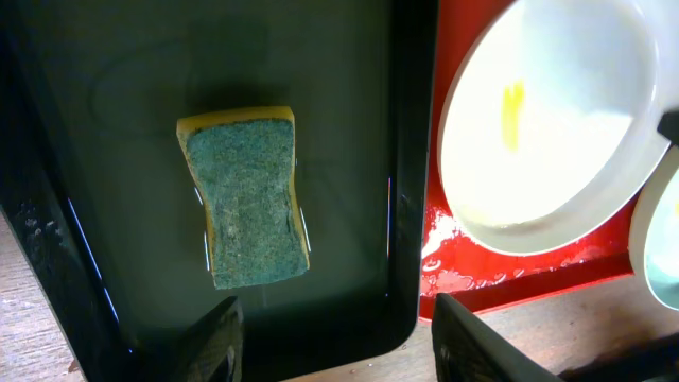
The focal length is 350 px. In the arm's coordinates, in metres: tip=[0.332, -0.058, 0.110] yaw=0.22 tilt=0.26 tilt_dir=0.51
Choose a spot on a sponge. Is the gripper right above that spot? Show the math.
Sponge: at (237, 142)
Spot straight below the gripper: (293, 190)
Offset right in the image ≈ -0.026 m
Offset up in the image ≈ 0.027 m
Image right, in the arm's axes = (cos(yaw), sin(yaw)) = (cos(0.22), sin(0.22)) = (0.976, 0.218)
Image up, in the arm's axes = (-sin(yaw), cos(yaw)) = (-0.218, 0.976)
Move = offset right × image right + offset up × image up = -0.026 × (0.976, 0.218) + 0.027 × (-0.218, 0.976) = (-0.031, 0.021) m
Target = tip + move = (0.332, -0.058) + (-0.031, 0.021) = (0.301, -0.037) m
Length of the move = √((-0.031)² + 0.021²) = 0.037 m
Lined up (within 0.02 m)? 0.037 ≥ 0.02, so no
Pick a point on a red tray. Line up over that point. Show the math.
Red tray: at (493, 280)
Spot straight below the gripper: (293, 190)
Offset right in the image ≈ 0.166 m
Offset up in the image ≈ -0.107 m
Image right, in the arm's axes = (cos(yaw), sin(yaw)) = (cos(0.22), sin(0.22)) = (0.976, 0.218)
Image up, in the arm's axes = (-sin(yaw), cos(yaw)) = (-0.218, 0.976)
Move = offset right × image right + offset up × image up = 0.166 × (0.976, 0.218) + (-0.107) × (-0.218, 0.976) = (0.185, -0.068) m
Target = tip + move = (0.332, -0.058) + (0.185, -0.068) = (0.517, -0.126) m
Length of the move = √(0.185² + (-0.068)²) = 0.197 m
Lined up before the move (within 0.02 m)? 0.197 ≥ 0.02, so no
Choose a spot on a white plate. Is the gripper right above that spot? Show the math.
White plate: at (553, 148)
Spot straight below the gripper: (293, 190)
Offset right in the image ≈ 0.190 m
Offset up in the image ≈ 0.006 m
Image right, in the arm's axes = (cos(yaw), sin(yaw)) = (cos(0.22), sin(0.22)) = (0.976, 0.218)
Image up, in the arm's axes = (-sin(yaw), cos(yaw)) = (-0.218, 0.976)
Move = offset right × image right + offset up × image up = 0.190 × (0.976, 0.218) + 0.006 × (-0.218, 0.976) = (0.184, 0.047) m
Target = tip + move = (0.332, -0.058) + (0.184, 0.047) = (0.516, -0.011) m
Length of the move = √(0.184² + 0.047²) = 0.190 m
Lined up (within 0.02 m)? 0.190 ≥ 0.02, so no
